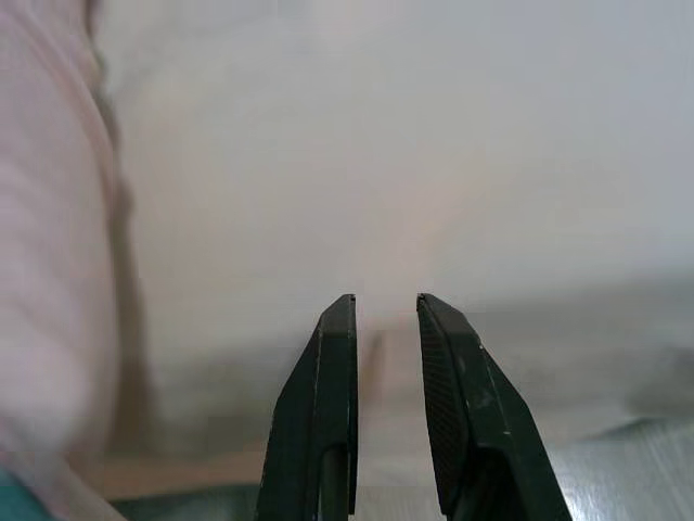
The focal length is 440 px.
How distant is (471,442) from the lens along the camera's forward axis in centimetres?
6.6

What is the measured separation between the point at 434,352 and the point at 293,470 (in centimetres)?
3.9

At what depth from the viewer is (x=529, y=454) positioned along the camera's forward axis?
6.4 centimetres

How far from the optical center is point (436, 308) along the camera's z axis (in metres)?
0.098

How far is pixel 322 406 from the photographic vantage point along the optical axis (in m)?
0.071

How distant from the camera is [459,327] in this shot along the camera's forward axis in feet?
0.288

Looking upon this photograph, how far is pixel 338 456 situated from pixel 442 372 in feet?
0.086

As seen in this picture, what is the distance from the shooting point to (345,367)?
0.255ft

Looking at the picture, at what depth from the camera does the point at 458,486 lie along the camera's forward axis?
7.2cm

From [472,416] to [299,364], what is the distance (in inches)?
1.25

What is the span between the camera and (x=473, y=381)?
0.074 meters

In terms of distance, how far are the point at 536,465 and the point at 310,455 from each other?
0.033m

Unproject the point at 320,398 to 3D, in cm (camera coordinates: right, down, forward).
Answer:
(-0.5, 2.3, 7.2)

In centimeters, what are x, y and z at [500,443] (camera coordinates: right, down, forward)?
(2.2, 2.7, 6.5)

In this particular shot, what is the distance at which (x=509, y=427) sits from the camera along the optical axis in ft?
0.220

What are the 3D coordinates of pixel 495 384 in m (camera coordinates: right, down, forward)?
(0.025, 0.022, 0.074)
